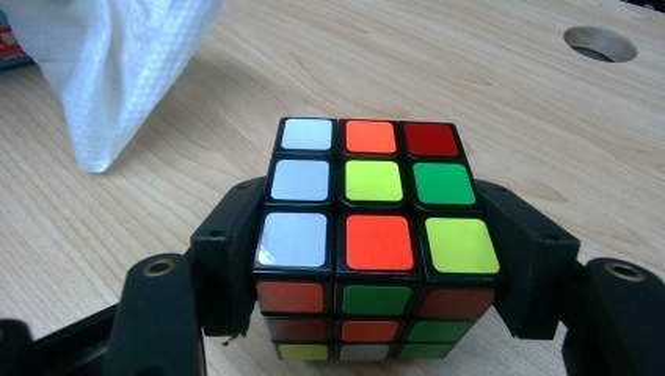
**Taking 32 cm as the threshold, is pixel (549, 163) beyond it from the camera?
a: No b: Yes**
a

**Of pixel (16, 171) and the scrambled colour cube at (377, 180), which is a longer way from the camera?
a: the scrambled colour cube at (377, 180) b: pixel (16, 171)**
b

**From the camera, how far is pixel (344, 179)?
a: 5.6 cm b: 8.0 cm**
b

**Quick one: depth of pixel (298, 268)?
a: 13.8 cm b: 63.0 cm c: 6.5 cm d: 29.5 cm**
c

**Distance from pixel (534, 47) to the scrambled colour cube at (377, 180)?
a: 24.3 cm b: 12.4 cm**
a

